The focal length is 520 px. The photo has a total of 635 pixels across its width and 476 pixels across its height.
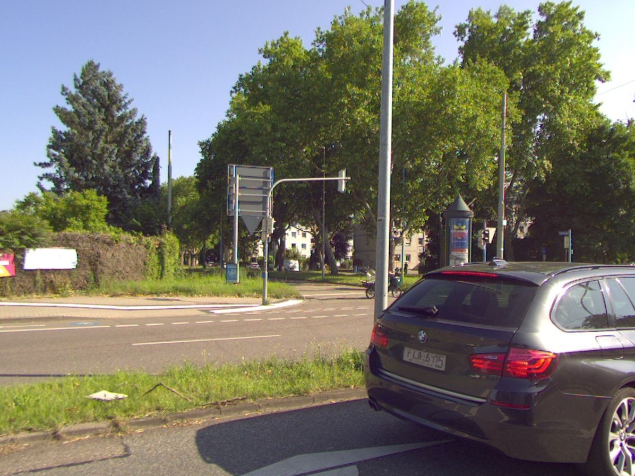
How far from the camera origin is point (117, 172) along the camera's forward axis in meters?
35.4

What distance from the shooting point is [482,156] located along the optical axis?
118 ft

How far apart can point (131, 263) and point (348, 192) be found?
67.8 feet

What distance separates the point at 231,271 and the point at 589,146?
37940 mm

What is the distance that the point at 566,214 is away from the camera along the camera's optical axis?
48153 millimetres

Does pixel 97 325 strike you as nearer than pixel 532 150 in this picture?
Yes

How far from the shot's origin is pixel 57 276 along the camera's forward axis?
1844 centimetres

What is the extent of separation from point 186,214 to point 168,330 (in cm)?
6711

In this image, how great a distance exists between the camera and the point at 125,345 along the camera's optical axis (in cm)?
829

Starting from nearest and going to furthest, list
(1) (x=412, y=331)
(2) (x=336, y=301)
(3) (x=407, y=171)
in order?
(1) (x=412, y=331) < (2) (x=336, y=301) < (3) (x=407, y=171)

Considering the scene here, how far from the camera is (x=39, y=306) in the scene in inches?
554

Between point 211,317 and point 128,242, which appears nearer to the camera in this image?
point 211,317

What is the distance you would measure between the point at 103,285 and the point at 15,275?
3.19 m

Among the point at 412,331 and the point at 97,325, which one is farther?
the point at 97,325

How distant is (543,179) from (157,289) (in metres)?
41.6

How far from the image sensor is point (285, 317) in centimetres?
1324

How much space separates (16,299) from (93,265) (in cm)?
497

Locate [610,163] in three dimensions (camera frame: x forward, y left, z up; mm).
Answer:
(45766, -24933, 6042)

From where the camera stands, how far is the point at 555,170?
4784cm

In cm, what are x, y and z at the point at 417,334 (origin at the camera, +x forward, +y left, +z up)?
(382, -73, -68)

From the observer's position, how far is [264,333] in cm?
995

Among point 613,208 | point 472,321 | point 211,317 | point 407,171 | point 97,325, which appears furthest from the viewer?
point 407,171

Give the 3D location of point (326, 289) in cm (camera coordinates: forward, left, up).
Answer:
(2640, -43, -251)
